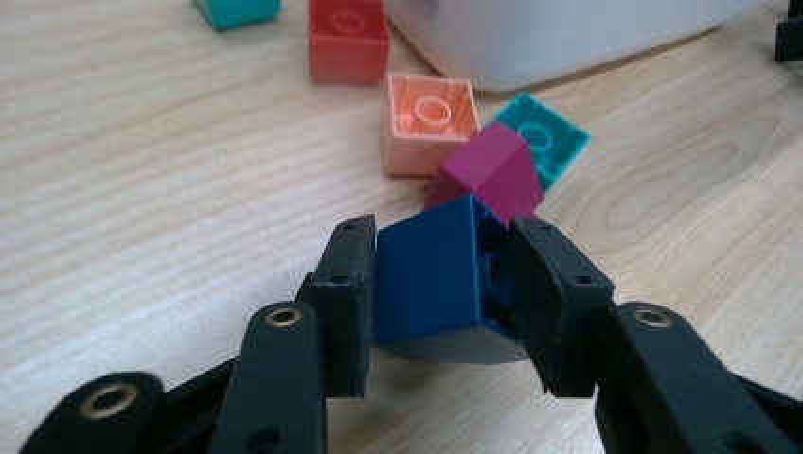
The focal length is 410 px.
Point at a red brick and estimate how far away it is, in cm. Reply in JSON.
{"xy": [349, 38], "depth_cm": 15.7}
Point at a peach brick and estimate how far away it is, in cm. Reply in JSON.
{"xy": [430, 123], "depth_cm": 14.2}
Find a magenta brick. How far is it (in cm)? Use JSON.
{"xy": [493, 171], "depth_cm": 12.3}
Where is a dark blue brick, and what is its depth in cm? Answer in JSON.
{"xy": [430, 279], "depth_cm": 8.7}
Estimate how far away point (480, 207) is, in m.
0.092
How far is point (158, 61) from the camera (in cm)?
16.5
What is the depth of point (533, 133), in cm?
15.4
